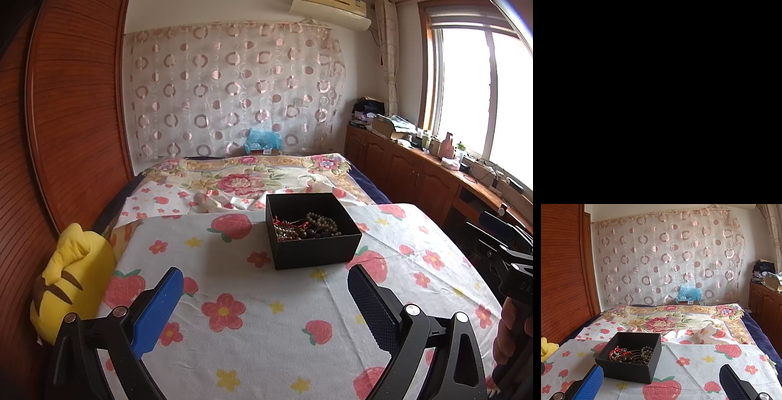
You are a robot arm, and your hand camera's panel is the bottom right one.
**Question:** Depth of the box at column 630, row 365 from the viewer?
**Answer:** Its depth is about 0.26 m.

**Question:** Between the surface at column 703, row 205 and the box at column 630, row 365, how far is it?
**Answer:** Somewhere around 2.33 m.

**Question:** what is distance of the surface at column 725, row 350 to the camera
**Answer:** Roughly 0.36 m.

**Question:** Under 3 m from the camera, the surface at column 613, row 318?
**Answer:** yes

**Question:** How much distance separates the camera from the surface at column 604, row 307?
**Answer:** Around 2.43 m.

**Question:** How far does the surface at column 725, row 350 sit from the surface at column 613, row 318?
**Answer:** About 1.13 m apart.

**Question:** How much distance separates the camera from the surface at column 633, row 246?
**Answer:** Estimated at 2.09 m.

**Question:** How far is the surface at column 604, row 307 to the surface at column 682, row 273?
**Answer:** That's roughly 1.45 m.

